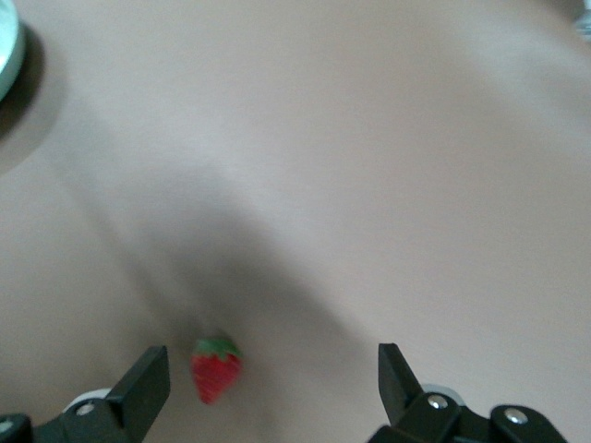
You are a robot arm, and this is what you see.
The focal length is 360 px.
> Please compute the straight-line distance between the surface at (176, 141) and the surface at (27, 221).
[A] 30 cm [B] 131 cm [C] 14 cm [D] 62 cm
[C] 14 cm
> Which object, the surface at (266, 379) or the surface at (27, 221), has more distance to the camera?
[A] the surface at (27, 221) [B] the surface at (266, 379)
[A] the surface at (27, 221)
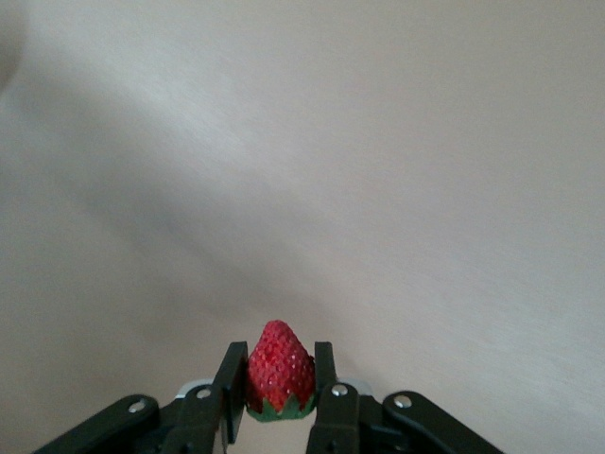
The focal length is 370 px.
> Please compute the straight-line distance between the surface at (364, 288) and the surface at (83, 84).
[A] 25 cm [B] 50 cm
[A] 25 cm
